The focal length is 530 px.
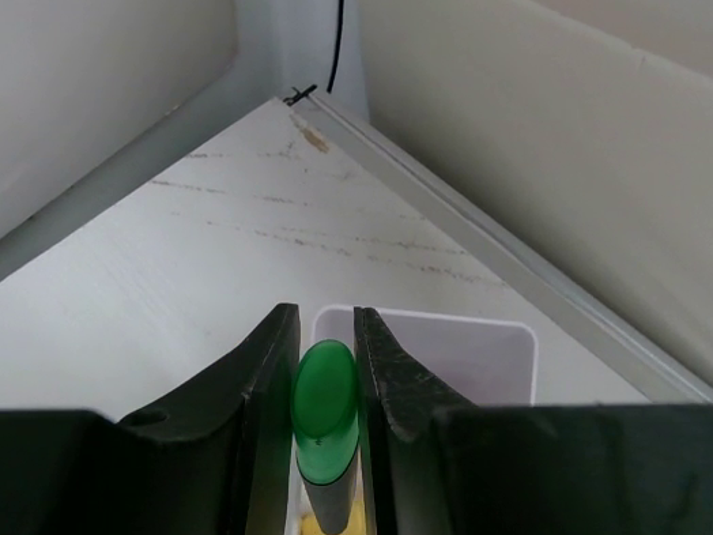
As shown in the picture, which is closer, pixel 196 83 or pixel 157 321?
pixel 157 321

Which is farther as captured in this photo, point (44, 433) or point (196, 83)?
point (196, 83)

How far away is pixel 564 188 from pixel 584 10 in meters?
0.123

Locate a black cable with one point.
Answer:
(340, 6)

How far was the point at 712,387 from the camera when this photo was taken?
386 millimetres

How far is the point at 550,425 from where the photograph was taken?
34mm

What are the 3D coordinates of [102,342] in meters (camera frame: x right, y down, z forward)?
(-0.167, 0.049, 0.345)

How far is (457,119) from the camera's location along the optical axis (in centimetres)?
43.0

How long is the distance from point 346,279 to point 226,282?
0.085m

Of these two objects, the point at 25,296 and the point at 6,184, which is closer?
the point at 25,296

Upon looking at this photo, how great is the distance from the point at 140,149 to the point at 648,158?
415 mm

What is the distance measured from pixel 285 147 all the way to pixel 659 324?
31.4cm

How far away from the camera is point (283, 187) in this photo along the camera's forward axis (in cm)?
41.5

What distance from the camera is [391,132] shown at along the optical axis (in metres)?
0.531

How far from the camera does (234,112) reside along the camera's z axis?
576 mm

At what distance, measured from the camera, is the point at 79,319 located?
351mm

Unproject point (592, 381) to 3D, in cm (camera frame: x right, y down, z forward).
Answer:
(16.1, 7.8, 36.5)

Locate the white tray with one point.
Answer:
(506, 339)

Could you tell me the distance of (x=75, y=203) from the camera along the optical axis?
45.8 cm

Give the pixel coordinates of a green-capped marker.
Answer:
(325, 394)
